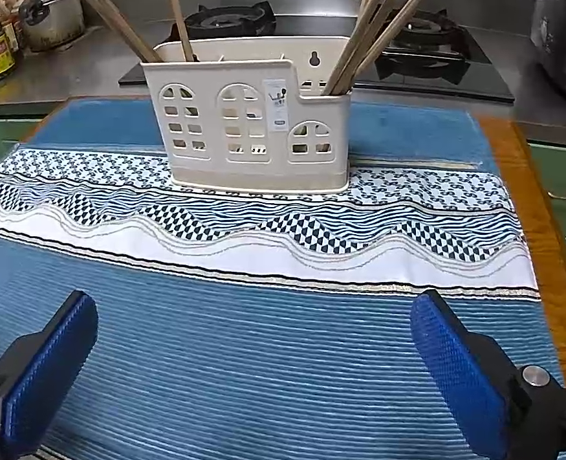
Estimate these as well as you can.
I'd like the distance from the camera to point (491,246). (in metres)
0.331m
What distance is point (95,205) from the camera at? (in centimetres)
40.4cm
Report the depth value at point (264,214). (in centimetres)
38.3cm
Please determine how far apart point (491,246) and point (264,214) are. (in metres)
0.218m
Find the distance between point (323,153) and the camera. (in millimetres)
368mm
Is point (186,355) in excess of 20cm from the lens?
yep
